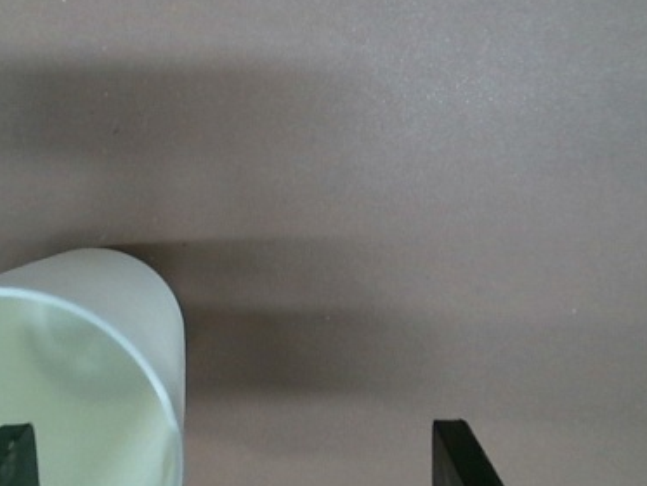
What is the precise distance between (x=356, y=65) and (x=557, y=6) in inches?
2.56

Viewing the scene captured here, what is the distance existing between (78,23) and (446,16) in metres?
0.114

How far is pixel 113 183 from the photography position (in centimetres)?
21.0

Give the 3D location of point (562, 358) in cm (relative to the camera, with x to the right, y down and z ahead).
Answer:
(7.9, 3.8, 23.3)

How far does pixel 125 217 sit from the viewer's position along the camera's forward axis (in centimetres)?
21.3

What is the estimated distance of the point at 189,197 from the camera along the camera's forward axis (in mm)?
213

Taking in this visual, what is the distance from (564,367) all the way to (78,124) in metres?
0.178

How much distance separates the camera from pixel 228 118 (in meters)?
0.208

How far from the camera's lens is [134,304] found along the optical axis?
16.5 centimetres

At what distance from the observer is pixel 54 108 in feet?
0.669

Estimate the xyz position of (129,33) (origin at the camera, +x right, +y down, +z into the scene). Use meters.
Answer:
(-0.060, -0.065, 0.200)

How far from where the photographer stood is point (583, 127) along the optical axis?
217 millimetres

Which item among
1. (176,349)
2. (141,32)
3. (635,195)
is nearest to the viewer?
(176,349)

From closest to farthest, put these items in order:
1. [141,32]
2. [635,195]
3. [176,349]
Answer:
[176,349], [141,32], [635,195]

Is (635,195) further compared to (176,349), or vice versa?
(635,195)

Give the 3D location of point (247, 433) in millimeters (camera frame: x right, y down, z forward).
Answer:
(-26, 64, 231)

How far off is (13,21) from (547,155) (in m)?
0.174

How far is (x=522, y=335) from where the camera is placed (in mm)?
230

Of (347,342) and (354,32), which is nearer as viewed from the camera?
(354,32)

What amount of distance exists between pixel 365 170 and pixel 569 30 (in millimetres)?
77

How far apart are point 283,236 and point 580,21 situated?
11.5 cm

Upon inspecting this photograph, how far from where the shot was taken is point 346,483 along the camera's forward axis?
0.238m

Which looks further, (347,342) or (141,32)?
(347,342)
